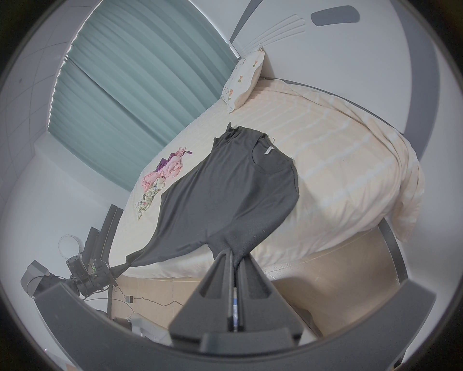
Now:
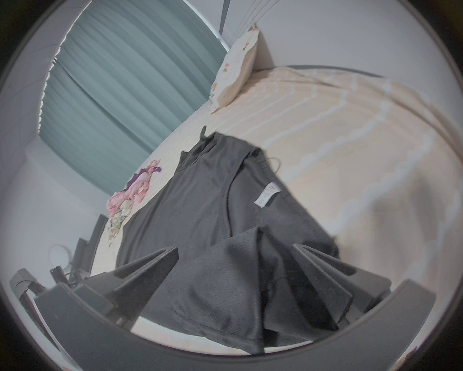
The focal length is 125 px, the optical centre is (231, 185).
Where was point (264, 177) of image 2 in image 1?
[268, 144]
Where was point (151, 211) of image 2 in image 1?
[196, 174]
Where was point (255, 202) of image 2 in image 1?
[264, 153]
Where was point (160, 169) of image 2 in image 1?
[190, 152]
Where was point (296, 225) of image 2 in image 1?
[279, 157]
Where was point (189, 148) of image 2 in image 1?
[218, 136]
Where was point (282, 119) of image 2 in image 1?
[276, 119]
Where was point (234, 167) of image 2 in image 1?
[254, 142]
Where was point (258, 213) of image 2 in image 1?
[267, 158]
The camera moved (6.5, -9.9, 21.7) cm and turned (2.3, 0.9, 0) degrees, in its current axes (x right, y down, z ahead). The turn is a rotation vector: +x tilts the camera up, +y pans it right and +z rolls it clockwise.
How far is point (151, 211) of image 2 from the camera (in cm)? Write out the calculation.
In image 1: (196, 174)
Lens distortion: too large to triangulate
Depth by eye ≈ 30.3 cm
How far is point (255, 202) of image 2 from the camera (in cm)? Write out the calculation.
In image 1: (264, 153)
Lens distortion: small
Corrected for the turn = (264, 153) rotated by (-2.3, -0.9, 0) degrees = (262, 158)
Parallax in y = 158 - 202 = -44 px
Pixels from centre = 158 - 185 = -27 px
Depth = (focal length · move down - pixels from centre · move ahead) / parallax = (125 · (-9.9) - (-27) · 21.7) / (-44) = (-1237.5 - (-585.9)) / (-44) = -651.6 / (-44) = 14.8 cm
